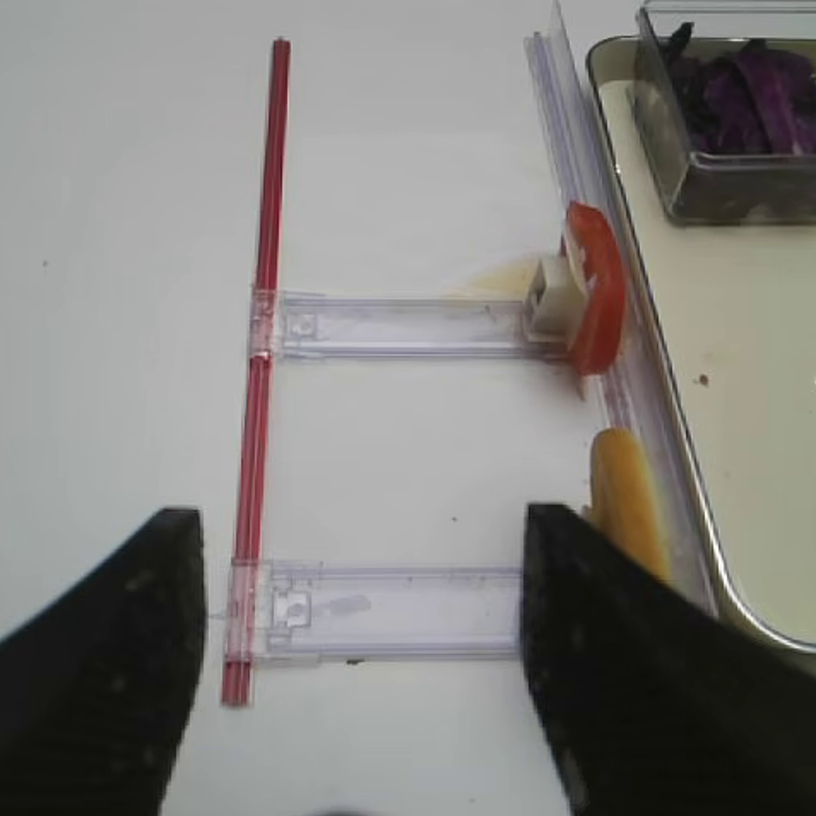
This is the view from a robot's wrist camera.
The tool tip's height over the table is 21.4 cm.
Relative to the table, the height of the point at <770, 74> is 4.1 cm.
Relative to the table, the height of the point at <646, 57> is 2.8 cm.
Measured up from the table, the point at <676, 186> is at 2.2 cm.
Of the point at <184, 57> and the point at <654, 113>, the point at <654, 113> is higher.
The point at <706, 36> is 3.1 cm above the table.
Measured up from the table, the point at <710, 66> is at 3.1 cm.
